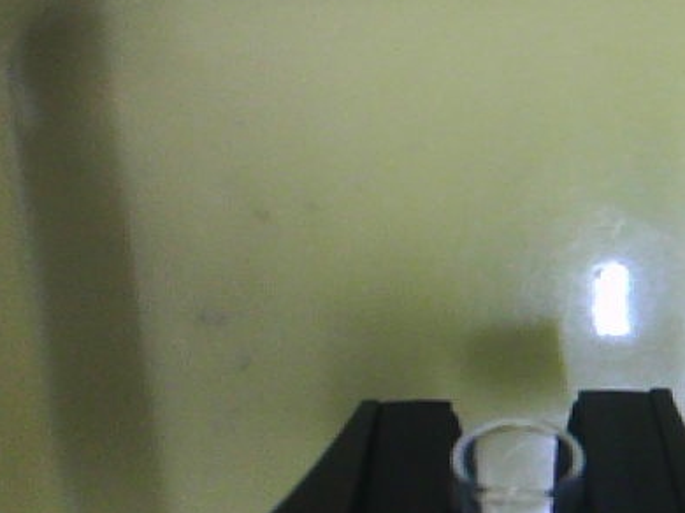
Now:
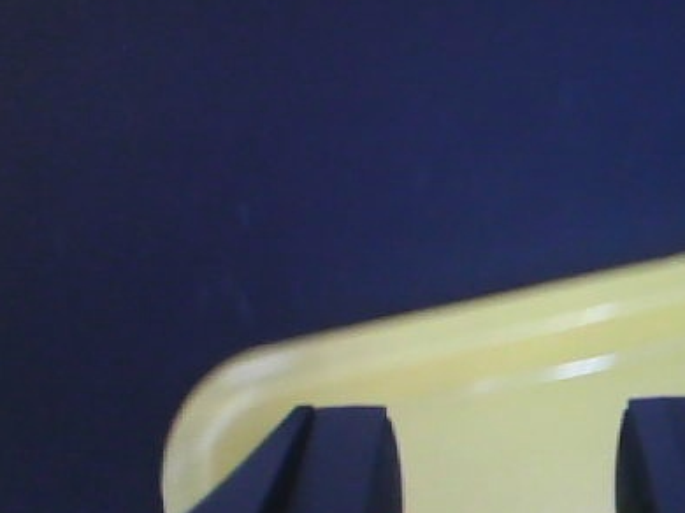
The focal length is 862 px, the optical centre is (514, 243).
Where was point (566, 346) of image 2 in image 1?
out of view
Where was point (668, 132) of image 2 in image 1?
out of view
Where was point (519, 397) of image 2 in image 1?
[598, 40]
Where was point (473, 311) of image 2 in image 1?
out of view
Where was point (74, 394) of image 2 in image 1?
out of view
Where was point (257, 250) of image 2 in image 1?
out of view
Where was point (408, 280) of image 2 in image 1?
out of view
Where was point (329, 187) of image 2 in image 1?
out of view
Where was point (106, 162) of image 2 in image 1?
out of view
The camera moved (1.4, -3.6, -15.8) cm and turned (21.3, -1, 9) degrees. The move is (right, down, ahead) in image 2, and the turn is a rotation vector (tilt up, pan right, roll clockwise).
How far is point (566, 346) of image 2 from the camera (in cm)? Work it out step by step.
Same point in image 1: out of view, so can't triangulate
Estimated depth: about 30.8 cm
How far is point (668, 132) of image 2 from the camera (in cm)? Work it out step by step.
Same point in image 1: out of view, so can't triangulate
Estimated depth: about 35.1 cm
